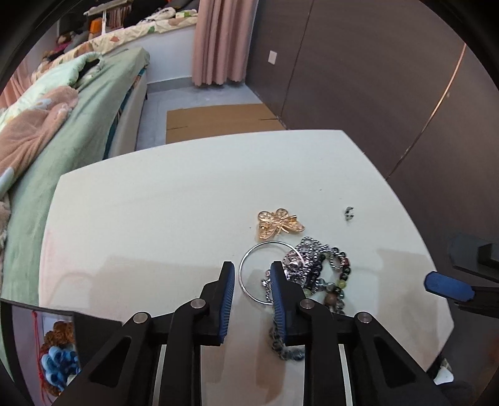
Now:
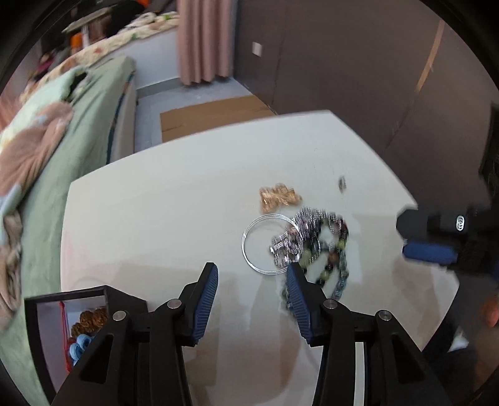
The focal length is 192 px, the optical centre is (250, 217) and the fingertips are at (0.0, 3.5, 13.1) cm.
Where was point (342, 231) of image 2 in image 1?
[343, 269]
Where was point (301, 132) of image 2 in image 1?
[311, 152]
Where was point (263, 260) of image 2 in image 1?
[255, 290]
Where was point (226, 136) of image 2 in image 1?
[230, 146]
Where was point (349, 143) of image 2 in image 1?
[360, 170]
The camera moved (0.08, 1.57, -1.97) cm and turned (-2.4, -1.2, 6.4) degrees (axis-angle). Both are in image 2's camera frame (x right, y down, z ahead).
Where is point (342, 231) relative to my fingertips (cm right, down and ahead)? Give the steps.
Same point in image 1: (343, 269)
Lens distortion: too large to triangulate
Depth by eye ≈ 16.5 cm
Right of the camera ≈ 8.5 cm
Down from the camera ≈ 1.3 cm
Offset = (right, down, depth) - fingertips = (8.5, 1.3, 16.5) - (0.0, 3.5, 13.1) = (8.5, -2.2, 3.4) cm
Between the fingers? no
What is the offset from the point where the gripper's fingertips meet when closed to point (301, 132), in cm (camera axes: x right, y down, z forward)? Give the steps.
Same point in image 1: (311, 152)
Lens distortion: small
Corrected for the turn = (311, 152) rotated by (2.4, 1.2, -6.4) degrees = (308, 136)
Shift in x = 308 - 301 = 7 px, too small to triangulate
Depth by eye ≈ 24.8 cm
Right of the camera ≈ 7.2 cm
Down from the camera ≈ -12.0 cm
Offset = (right, down, depth) - fingertips = (7.2, -12.0, 24.8) - (0.0, 3.5, 13.1) = (7.2, -15.5, 11.7) cm
Between the fingers? no
